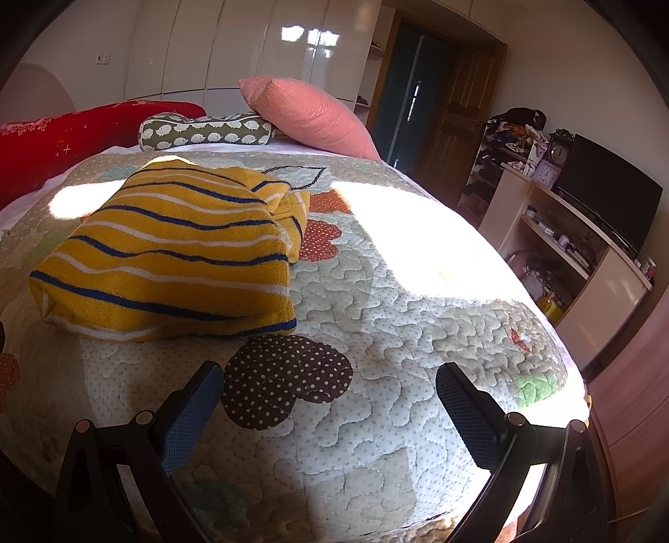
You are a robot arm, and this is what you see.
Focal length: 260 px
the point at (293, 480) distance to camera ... 0.105 meters
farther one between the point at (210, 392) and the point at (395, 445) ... the point at (395, 445)
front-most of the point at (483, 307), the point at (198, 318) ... the point at (198, 318)
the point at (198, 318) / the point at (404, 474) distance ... 0.150 meters
